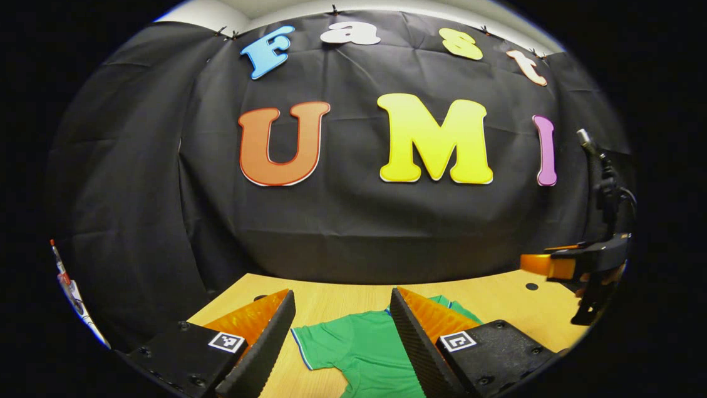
<question>Find a wooden table and give the pixel.</question>
<answer><498, 295></answer>
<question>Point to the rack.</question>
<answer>This image doesn't seem to have a rack in it.</answer>
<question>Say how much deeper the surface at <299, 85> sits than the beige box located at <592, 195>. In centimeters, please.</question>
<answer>I don't see any beige box in this image.</answer>
